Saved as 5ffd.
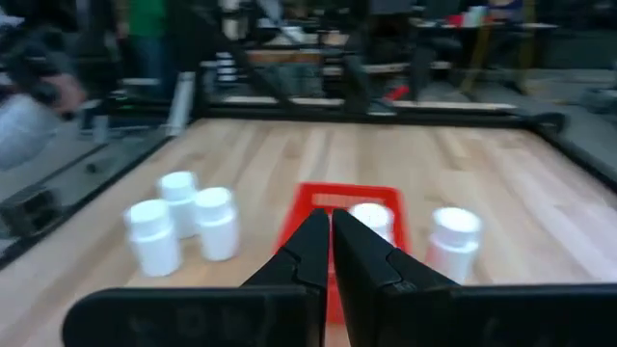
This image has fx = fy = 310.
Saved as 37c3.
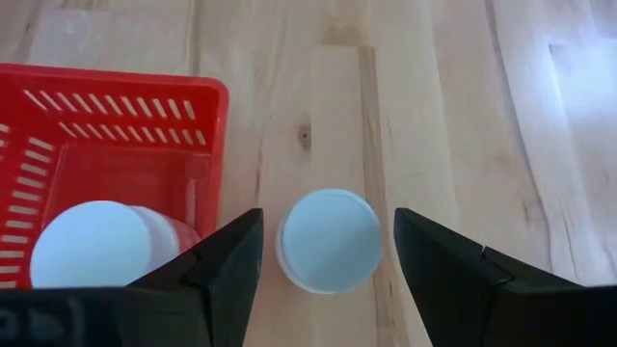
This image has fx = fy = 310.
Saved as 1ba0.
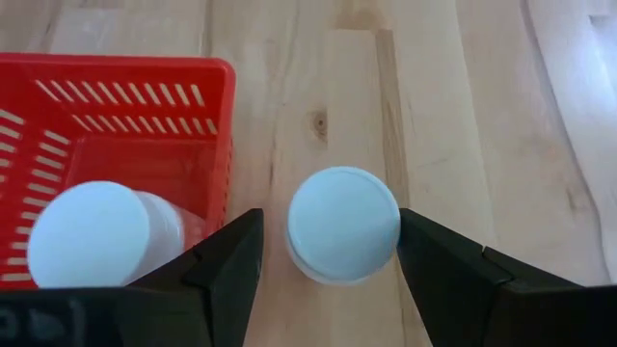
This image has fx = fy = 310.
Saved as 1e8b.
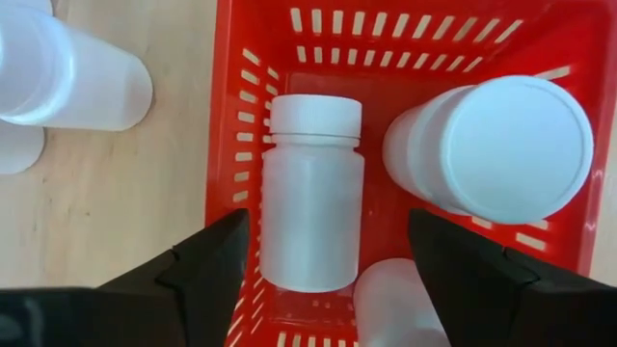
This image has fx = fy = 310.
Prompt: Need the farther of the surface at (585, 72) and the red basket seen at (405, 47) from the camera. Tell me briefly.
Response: The red basket seen at (405, 47) sits farther back.

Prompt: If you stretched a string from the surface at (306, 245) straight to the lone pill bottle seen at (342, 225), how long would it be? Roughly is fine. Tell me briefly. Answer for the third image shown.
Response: roughly 13 millimeters

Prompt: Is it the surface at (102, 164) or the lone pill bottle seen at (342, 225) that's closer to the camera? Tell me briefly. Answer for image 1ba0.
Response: Going with the lone pill bottle seen at (342, 225).

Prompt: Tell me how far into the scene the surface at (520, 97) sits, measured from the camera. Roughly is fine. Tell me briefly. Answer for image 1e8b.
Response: Approximately 81 millimeters.

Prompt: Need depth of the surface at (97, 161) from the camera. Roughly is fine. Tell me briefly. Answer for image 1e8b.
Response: Close to 159 millimeters.

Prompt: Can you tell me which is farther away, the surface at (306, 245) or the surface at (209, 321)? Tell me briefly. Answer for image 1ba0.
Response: The surface at (306, 245), it's more distant.

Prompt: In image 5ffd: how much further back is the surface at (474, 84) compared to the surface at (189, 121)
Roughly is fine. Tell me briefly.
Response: Roughly 3648 millimeters.

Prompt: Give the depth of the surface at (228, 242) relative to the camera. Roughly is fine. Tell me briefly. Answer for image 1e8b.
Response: 82 millimeters or so.

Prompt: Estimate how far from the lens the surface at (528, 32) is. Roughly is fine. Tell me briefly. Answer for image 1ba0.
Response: It's 205 millimeters away.

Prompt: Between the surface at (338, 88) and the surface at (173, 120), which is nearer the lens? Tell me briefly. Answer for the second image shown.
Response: It looks like the surface at (173, 120) is nearer.

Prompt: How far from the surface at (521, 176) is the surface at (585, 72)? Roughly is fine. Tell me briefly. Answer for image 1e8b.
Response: Looks like 42 millimeters.

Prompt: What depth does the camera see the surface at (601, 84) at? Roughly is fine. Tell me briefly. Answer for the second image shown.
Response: About 225 millimeters from the camera.

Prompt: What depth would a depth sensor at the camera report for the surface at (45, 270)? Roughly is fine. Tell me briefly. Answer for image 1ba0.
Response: Depth: 90 millimeters.

